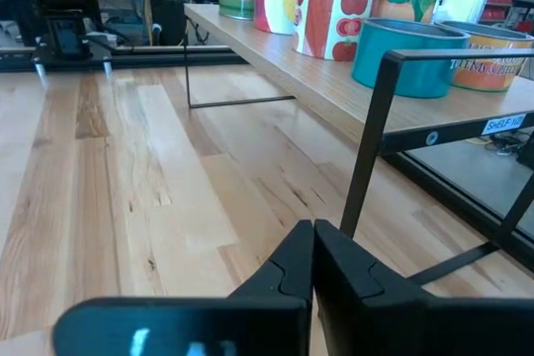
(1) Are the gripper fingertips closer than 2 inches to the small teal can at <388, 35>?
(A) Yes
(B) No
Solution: (B)
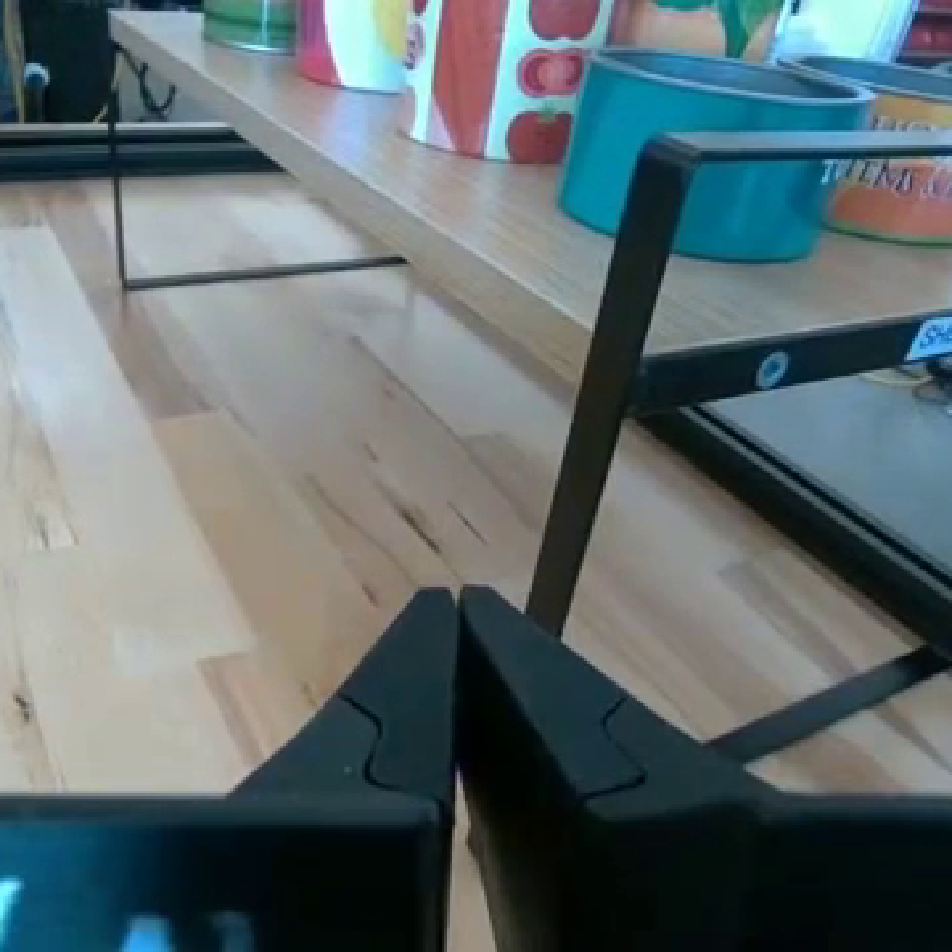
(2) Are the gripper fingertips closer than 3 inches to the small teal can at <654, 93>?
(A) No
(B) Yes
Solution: (A)
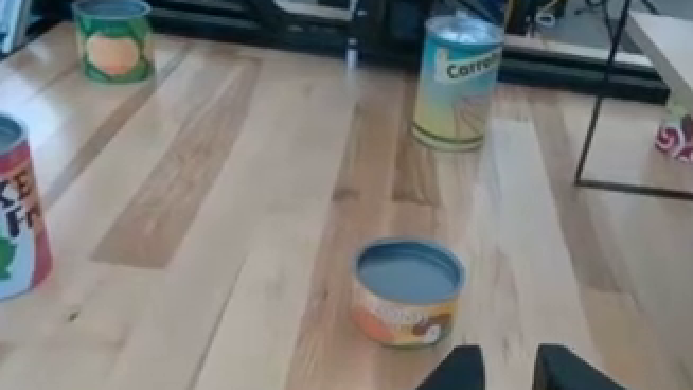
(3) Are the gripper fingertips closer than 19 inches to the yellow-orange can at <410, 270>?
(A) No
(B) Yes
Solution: (B)
